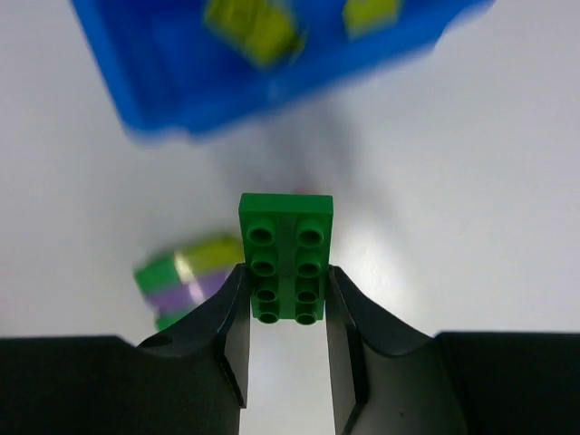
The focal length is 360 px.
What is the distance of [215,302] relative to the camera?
10.1 cm

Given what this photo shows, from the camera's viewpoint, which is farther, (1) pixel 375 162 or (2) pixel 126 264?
(2) pixel 126 264

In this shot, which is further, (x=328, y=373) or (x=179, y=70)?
(x=328, y=373)

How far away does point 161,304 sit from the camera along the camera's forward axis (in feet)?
0.850

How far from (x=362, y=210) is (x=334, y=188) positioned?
0.088 ft

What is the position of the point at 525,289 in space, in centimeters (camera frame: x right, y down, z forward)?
(17.7, 5.2, 27.4)

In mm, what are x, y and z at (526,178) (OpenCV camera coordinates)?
(171, -33, 262)

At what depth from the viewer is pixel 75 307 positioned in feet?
0.968

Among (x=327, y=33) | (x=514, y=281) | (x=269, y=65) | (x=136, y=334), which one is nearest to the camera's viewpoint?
(x=269, y=65)

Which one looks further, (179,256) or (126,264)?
(126,264)

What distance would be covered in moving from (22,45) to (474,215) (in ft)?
1.195

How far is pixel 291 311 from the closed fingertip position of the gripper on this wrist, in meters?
0.018

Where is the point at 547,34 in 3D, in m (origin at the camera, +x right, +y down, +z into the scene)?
(0.176, -0.131, 0.247)

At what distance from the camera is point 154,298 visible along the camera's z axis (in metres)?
0.258

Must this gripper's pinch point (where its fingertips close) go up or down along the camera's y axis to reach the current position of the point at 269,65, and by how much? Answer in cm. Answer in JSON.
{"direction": "up", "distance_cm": 11.8}

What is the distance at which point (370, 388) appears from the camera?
6.8cm

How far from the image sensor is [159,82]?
0.234 metres

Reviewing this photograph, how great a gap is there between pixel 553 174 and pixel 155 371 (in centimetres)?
30.4

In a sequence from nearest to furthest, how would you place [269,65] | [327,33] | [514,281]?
[269,65], [327,33], [514,281]

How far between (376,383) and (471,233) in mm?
239

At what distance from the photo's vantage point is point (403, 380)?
0.161ft

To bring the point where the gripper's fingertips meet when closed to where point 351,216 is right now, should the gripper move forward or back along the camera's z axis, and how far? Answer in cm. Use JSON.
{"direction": "forward", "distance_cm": 12.4}

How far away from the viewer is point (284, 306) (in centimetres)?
15.3

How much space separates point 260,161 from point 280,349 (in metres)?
0.152

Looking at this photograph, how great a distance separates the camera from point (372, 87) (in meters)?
0.258

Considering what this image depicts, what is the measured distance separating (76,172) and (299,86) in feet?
0.654

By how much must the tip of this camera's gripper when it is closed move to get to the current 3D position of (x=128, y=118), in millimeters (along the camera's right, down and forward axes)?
(-86, -76, 37)
